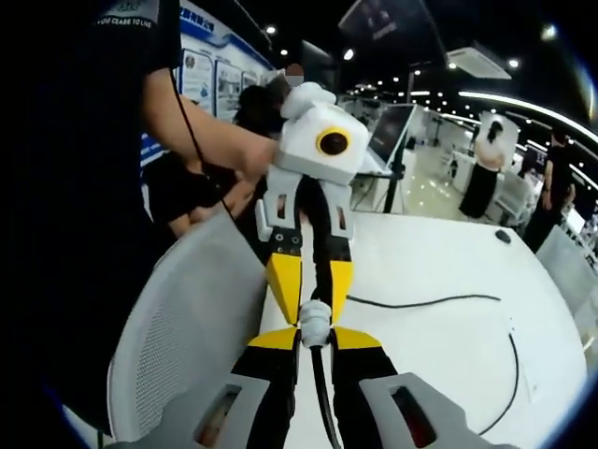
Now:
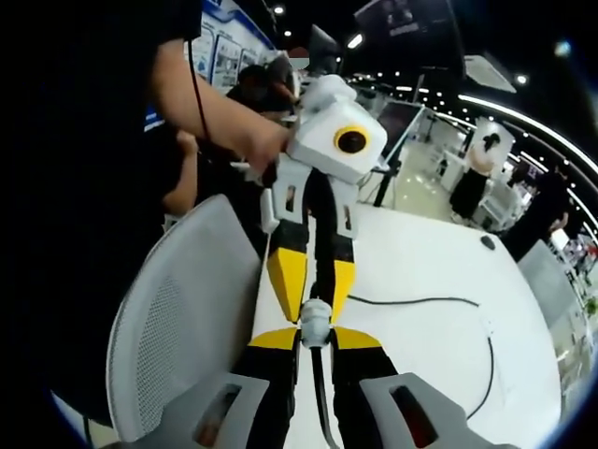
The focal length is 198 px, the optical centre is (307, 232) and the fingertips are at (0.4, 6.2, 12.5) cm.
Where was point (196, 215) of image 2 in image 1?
[198, 231]
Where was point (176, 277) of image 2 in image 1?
[180, 289]
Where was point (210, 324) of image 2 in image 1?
[216, 331]
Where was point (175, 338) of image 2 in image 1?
[179, 346]
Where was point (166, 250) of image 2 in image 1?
[169, 265]
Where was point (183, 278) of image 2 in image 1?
[188, 290]
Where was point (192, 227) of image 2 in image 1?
[194, 242]
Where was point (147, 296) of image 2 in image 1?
[150, 308]
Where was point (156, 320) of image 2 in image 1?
[159, 329]
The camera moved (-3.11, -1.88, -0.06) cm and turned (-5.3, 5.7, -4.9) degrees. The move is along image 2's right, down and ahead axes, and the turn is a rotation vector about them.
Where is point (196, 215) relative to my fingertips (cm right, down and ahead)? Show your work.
Same point in image 1: (198, 231)
Lens distortion: noticeable, but triangulation still works here
Without the rotation = (198, 231) rotated by (5.3, -5.7, 4.9) degrees = (171, 201)
Disparity in x = 171 − 196 = -25 px
Pixels from centre = 171 − 307 = -136 px
Depth = (focal length × move right − pixels from centre × move ahead) / disparity = (198 × (-3.11) − (-136) × (-0.06)) / (-25) = (-615.78 − 8.16) / (-25) = -623.94 / (-25) = 25.0 cm
Right of the camera ≈ -15.9 cm
Down from the camera ≈ -2.4 cm
Offset = (right, down, depth) − fingertips = (-15.9, -2.4, 25.0) − (0.4, 6.2, 12.5) = (-16.3, -8.6, 12.5) cm
Between the fingers? no
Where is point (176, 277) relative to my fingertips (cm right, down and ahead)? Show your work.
Same point in image 1: (180, 289)
Lens distortion: too large to triangulate
Depth ≈ 21.2 cm
Right of the camera ≈ -17.3 cm
Down from the camera ≈ 5.9 cm
Offset = (right, down, depth) − fingertips = (-17.3, 5.9, 21.2) − (0.4, 6.2, 12.5) = (-17.7, -0.3, 8.7) cm
Between the fingers? no
